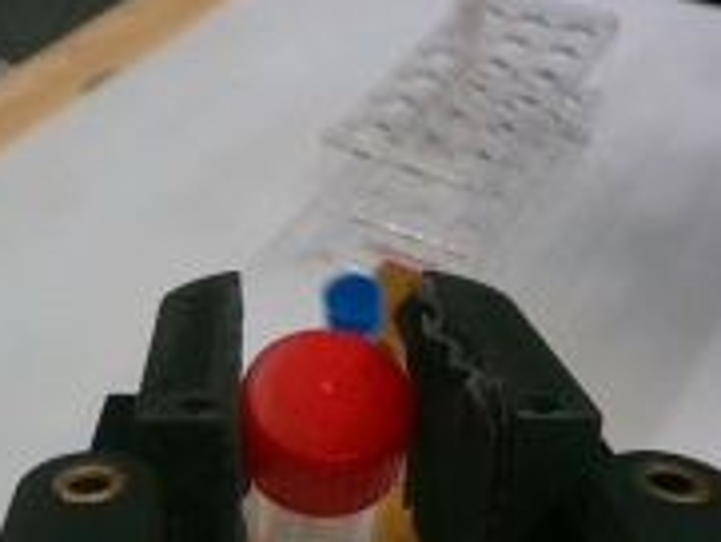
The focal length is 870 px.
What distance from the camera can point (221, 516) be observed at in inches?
2.98

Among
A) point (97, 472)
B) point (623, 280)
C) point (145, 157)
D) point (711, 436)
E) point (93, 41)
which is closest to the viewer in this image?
point (97, 472)

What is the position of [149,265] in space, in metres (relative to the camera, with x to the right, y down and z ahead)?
(-0.107, -0.003, 0.429)

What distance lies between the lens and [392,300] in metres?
0.291

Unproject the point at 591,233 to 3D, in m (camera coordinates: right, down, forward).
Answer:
(0.112, -0.018, 0.446)

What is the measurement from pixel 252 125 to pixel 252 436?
447mm

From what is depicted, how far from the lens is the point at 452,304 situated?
0.300ft

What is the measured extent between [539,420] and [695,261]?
15.21 inches

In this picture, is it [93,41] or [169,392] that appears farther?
[93,41]

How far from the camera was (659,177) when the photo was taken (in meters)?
0.479

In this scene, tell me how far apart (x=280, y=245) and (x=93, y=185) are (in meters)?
0.121

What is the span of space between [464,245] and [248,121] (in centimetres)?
18.9

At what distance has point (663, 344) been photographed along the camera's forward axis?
391 millimetres

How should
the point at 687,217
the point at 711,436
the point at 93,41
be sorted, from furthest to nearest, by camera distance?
the point at 93,41 > the point at 687,217 > the point at 711,436

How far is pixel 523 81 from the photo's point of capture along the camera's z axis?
418mm

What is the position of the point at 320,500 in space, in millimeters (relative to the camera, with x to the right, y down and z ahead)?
(-4, 24, 90)

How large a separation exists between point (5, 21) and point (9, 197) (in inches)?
65.33

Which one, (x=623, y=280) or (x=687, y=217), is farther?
(x=687, y=217)

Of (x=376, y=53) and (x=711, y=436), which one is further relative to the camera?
(x=376, y=53)

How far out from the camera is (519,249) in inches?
17.24

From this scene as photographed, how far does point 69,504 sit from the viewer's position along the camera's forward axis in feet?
0.211

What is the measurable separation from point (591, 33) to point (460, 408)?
0.404 metres

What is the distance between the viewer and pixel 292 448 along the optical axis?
0.086 meters
